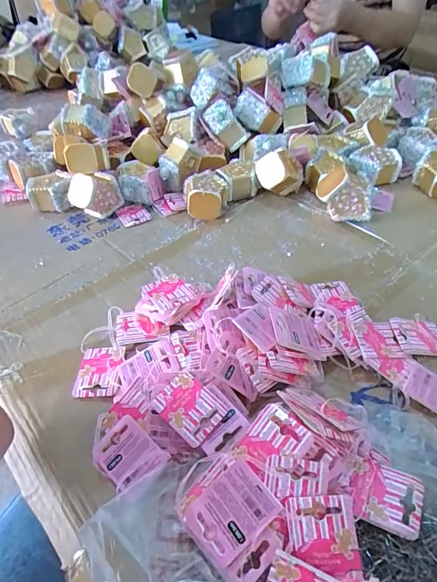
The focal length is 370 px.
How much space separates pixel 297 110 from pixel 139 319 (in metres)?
0.490

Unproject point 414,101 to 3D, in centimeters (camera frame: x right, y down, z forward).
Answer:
(41.5, -40.0, 79.6)

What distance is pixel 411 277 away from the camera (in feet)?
1.598

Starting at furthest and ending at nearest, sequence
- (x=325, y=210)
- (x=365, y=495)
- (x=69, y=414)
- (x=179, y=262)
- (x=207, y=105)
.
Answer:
(x=207, y=105), (x=325, y=210), (x=179, y=262), (x=69, y=414), (x=365, y=495)

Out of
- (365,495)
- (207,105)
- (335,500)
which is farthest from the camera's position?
(207,105)

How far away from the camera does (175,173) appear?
0.634 meters

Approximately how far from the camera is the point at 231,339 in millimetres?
371

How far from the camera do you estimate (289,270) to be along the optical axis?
1.653 feet

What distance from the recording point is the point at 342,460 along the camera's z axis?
294 mm

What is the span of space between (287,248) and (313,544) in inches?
14.57

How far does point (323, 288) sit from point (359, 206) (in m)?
0.169

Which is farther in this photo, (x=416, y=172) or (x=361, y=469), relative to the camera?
(x=416, y=172)

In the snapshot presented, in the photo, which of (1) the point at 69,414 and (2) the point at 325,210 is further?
(2) the point at 325,210

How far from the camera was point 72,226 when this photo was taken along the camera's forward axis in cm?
60.5

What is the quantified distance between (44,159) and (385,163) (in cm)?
59.5

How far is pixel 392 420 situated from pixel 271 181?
1.292 ft

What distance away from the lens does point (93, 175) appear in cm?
58.5

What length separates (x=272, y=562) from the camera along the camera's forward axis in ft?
0.808

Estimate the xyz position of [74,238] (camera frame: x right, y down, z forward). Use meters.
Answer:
(-0.226, -0.083, 0.583)

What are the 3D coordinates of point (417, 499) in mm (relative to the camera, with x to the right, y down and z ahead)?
(150, 157, 279)

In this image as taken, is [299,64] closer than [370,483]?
No

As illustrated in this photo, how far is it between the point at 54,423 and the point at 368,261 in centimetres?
43.0

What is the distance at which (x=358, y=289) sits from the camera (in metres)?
0.478
